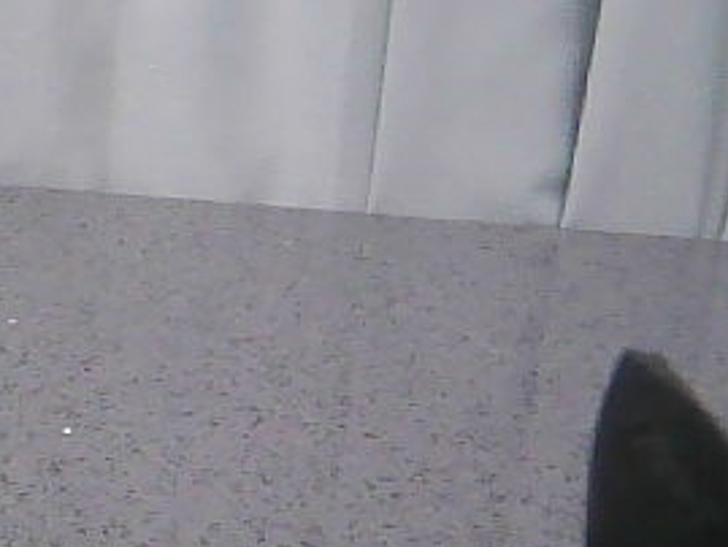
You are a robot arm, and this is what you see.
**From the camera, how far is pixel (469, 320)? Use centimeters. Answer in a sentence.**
Pixel (469, 320) has a depth from the camera of 68.2 centimeters.

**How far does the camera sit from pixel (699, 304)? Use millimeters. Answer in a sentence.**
Pixel (699, 304) sits 735 millimeters from the camera.

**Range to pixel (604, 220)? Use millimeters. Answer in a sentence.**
Seen from the camera, pixel (604, 220) lies at a depth of 818 millimeters.

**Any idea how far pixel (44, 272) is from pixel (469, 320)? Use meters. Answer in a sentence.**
distance from pixel (44, 272) to pixel (469, 320) is roughly 0.219 meters

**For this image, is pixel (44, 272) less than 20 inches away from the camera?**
no

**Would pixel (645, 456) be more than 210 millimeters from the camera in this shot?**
no

